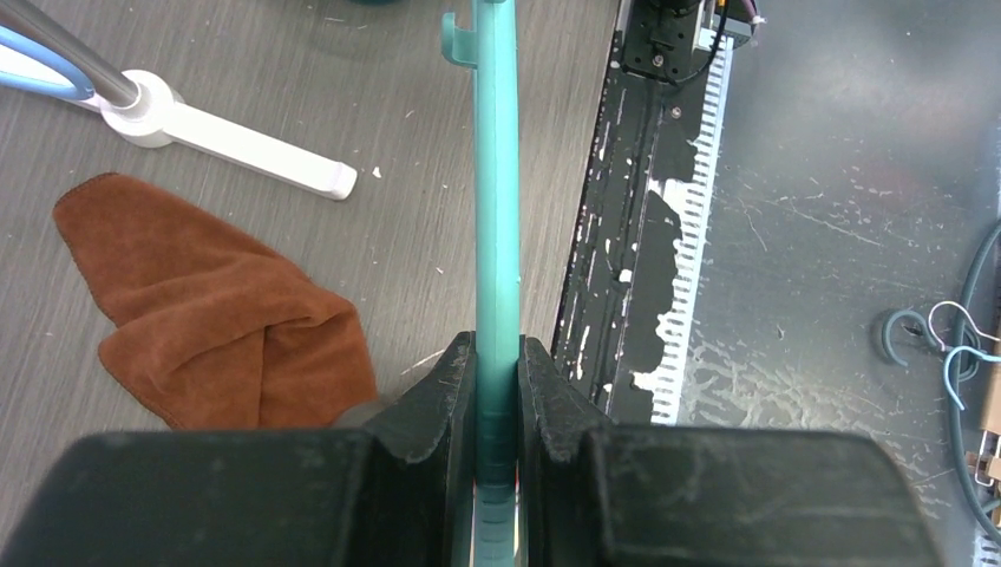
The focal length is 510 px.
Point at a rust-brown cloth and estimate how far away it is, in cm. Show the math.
Location: (234, 349)
Opposite edges: (57, 226), (337, 416)
Span in the image = √((337 - 57)² + (416 - 226)²) = 338 px
True span ≈ 27.9 cm
Distance = focal length × true span / span in the image = 510 × 27.9 / 338 = 42.1 cm
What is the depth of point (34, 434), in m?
0.40
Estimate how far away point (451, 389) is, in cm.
10.0
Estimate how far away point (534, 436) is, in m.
0.08
